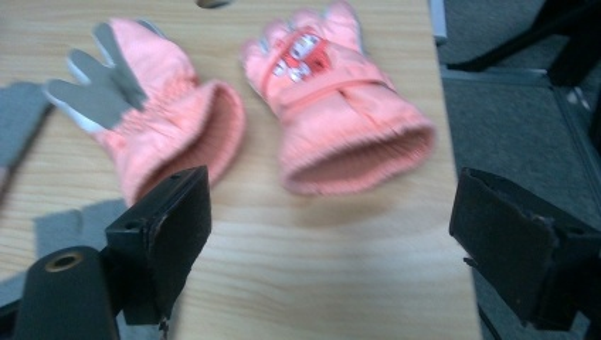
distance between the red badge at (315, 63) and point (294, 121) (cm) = 5.9
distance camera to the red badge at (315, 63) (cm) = 21.9
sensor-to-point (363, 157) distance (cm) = 19.6
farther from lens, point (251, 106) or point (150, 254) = point (251, 106)
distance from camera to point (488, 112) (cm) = 104.1
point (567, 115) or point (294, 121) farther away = point (567, 115)
